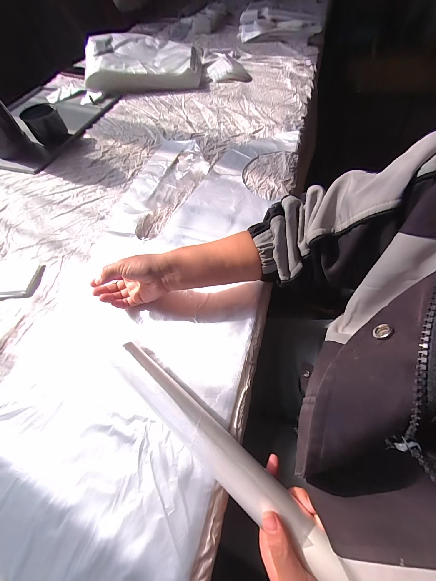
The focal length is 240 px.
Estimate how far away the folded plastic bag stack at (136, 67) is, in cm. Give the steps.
Opposite edges: (85, 63), (202, 63)
Physical span ≈ 39.7 cm
Span in pixels = 202 − 85 = 117 px
Distance = focal length × physical span / span in pixels = 240 × 39.7 / 117 = 81.4 cm
